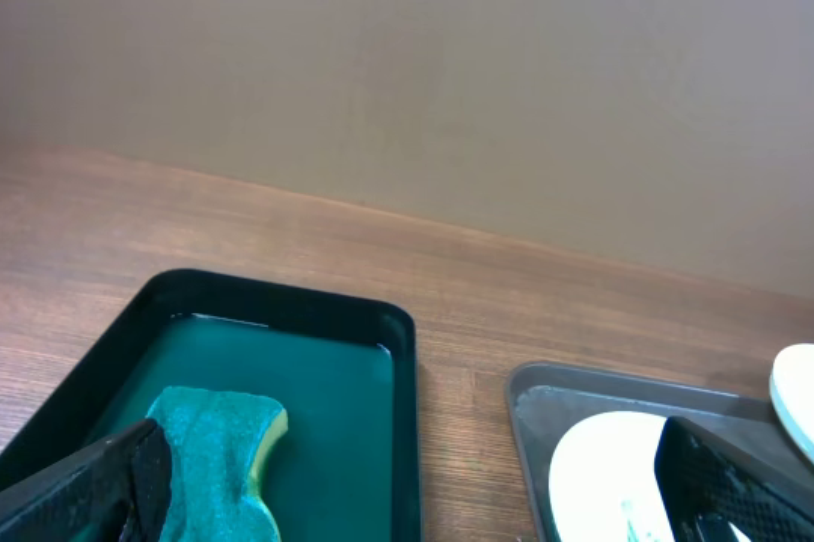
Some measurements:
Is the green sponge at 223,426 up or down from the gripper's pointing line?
down
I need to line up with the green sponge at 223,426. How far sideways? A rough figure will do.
10 centimeters left
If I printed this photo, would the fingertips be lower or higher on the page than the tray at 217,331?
lower
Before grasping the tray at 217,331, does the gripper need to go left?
yes
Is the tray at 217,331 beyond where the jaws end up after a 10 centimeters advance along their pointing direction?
yes
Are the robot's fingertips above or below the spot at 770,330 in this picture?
below
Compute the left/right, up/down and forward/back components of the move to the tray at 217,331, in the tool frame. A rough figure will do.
14 centimeters left, 12 centimeters down, 23 centimeters forward
